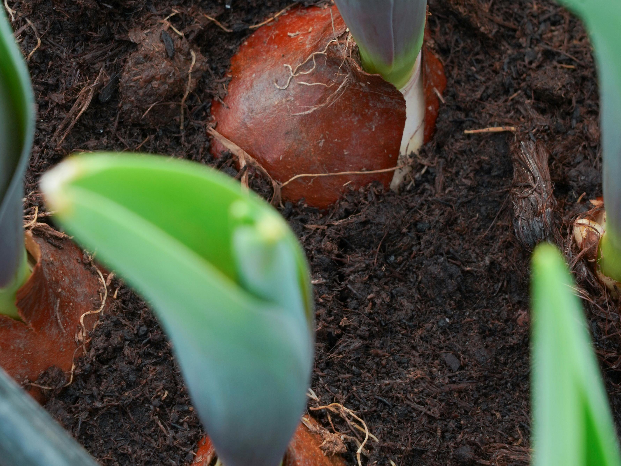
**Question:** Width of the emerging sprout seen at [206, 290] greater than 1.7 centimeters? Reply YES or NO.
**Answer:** YES.

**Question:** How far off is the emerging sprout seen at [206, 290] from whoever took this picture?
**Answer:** 23 centimeters.

